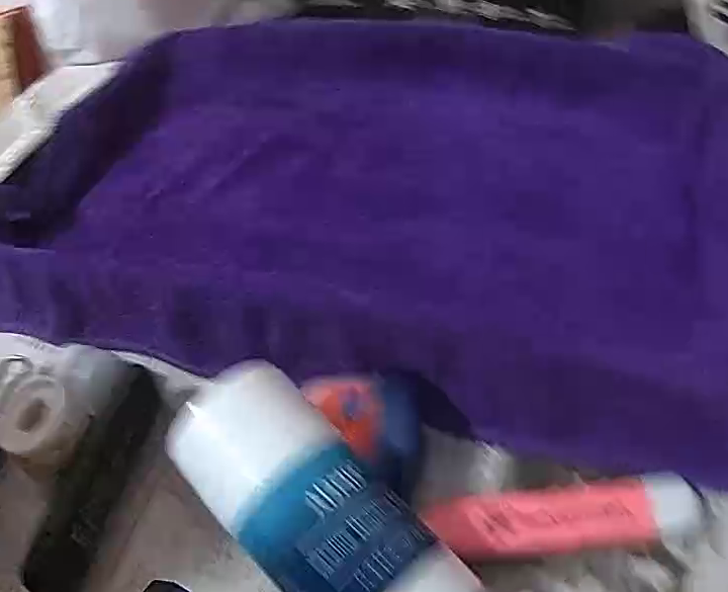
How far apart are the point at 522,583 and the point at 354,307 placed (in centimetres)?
8.7

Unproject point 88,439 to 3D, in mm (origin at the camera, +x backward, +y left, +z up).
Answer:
(-175, 86, -40)

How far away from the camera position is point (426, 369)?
6.69 inches

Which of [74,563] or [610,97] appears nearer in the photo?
[74,563]

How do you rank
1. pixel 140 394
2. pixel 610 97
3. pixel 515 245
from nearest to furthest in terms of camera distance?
pixel 140 394 → pixel 515 245 → pixel 610 97

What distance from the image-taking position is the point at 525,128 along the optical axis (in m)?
0.289

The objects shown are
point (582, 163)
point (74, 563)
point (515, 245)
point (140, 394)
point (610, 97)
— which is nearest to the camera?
point (74, 563)

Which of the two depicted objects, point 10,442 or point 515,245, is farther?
point 515,245

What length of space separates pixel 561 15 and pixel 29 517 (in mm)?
394

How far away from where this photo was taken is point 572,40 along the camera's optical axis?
29.0cm

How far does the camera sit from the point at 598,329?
0.636 ft

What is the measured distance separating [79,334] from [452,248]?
147 millimetres

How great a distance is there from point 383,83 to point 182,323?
0.192m

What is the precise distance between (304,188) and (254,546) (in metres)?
0.176

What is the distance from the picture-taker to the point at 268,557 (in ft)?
0.408

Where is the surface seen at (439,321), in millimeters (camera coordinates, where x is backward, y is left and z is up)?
(-163, -20, -7)

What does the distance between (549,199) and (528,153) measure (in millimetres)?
36

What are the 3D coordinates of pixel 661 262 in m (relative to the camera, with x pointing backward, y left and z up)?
(-0.214, -0.110, 0.016)

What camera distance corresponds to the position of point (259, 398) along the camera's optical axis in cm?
13.8

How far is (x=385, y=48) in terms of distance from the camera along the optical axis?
324 mm

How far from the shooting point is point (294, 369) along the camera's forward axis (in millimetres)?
192

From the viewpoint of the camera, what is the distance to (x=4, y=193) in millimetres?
271

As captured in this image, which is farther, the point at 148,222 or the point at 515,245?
the point at 148,222
